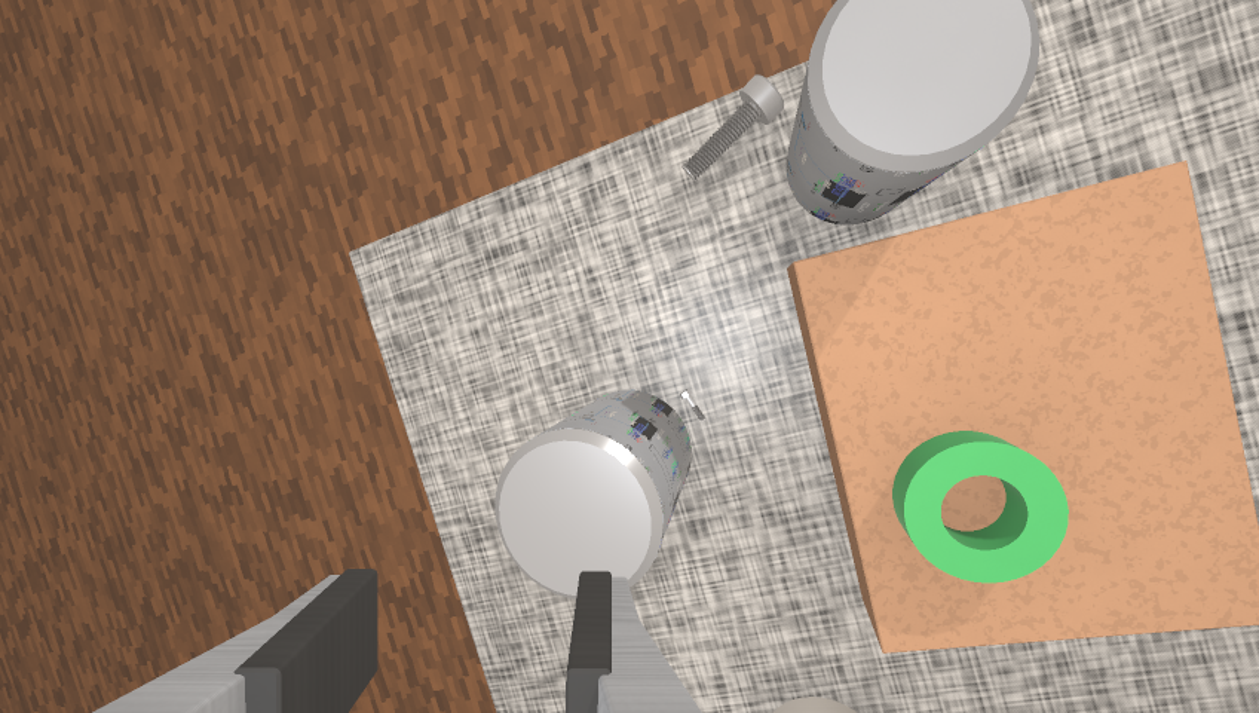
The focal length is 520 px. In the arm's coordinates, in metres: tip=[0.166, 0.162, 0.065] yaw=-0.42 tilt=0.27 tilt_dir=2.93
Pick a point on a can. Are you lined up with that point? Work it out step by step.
Can: pixel (594, 490)
Going straight down, the gripper lands at: (599, 481)
Error right in the picture ~ -0.002 m
Error up in the picture ~ -0.004 m
Picture right, in the arm's axes = (cos(yaw), sin(yaw)) = (cos(-0.42), sin(-0.42)) = (0.913, -0.408)
Picture up, in the arm's axes = (-sin(yaw), cos(yaw)) = (0.408, 0.913)
Move = error right * picture right + error up * picture up = -0.002 * (0.913, -0.408) + (-0.004) * (0.408, 0.913) = (-0.003, -0.003) m
Target = tip + move = (0.166, 0.162) + (-0.003, -0.003) = (0.163, 0.159) m
Distance to move = sqrt((-0.003)**2 + (-0.003)**2) = 0.004 m
Lined up (within 0.02 m)? 0.004 < 0.02, so yes
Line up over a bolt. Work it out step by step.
Bolt: pixel (692, 403)
Going straight down, the gripper lands at: (599, 481)
Error right in the picture ~ 0.024 m
Error up in the picture ~ 0.014 m
Picture right, in the arm's axes = (cos(yaw), sin(yaw)) = (cos(-0.42), sin(-0.42)) = (0.913, -0.408)
Picture up, in the arm's axes = (-sin(yaw), cos(yaw)) = (0.408, 0.913)
Move = error right * picture right + error up * picture up = 0.024 * (0.913, -0.408) + 0.014 * (0.408, 0.913) = (0.028, 0.003) m
Target = tip + move = (0.166, 0.162) + (0.028, 0.003) = (0.194, 0.165) m
Distance to move = sqrt(0.028**2 + 0.003**2) = 0.028 m
Lined up already (within 0.02 m)? 0.028 >= 0.02, so no
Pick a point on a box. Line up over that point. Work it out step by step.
Box: pixel (1057, 378)
Going straight down, the gripper lands at: (599, 481)
Error right in the picture ~ 0.184 m
Error up in the picture ~ 0.045 m
Picture right, in the arm's axes = (cos(yaw), sin(yaw)) = (cos(-0.42), sin(-0.42)) = (0.913, -0.408)
Picture up, in the arm's axes = (-sin(yaw), cos(yaw)) = (0.408, 0.913)
Move = error right * picture right + error up * picture up = 0.184 * (0.913, -0.408) + 0.045 * (0.408, 0.913) = (0.186, -0.034) m
Target = tip + move = (0.166, 0.162) + (0.186, -0.034) = (0.352, 0.128) m
Distance to move = sqrt(0.186**2 + (-0.034)**2) = 0.189 m
Lined up already (within 0.02 m)? 0.189 >= 0.02, so no
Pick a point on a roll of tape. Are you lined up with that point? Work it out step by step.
Roll of tape: pixel (993, 544)
Going straight down, the gripper lands at: (599, 481)
Error right in the picture ~ 0.160 m
Error up in the picture ~ -0.025 m
Picture right, in the arm's axes = (cos(yaw), sin(yaw)) = (cos(-0.42), sin(-0.42)) = (0.913, -0.408)
Picture up, in the arm's axes = (-sin(yaw), cos(yaw)) = (0.408, 0.913)
Move = error right * picture right + error up * picture up = 0.160 * (0.913, -0.408) + (-0.025) * (0.408, 0.913) = (0.136, -0.088) m
Target = tip + move = (0.166, 0.162) + (0.136, -0.088) = (0.302, 0.074) m
Distance to move = sqrt(0.136**2 + (-0.088)**2) = 0.162 m
Lined up (within 0.02 m)? 0.162 >= 0.02, so no
